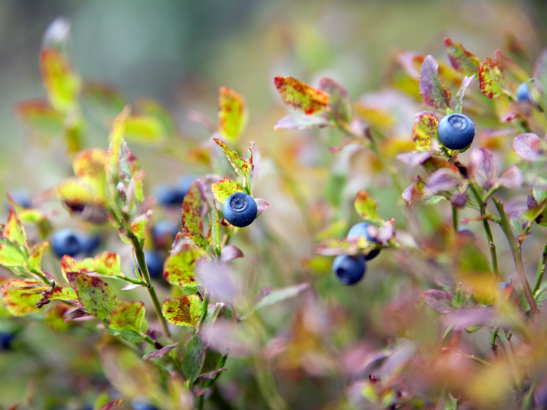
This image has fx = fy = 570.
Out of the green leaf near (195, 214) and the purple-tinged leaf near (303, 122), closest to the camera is the green leaf.
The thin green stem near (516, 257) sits 124 millimeters from the camera.
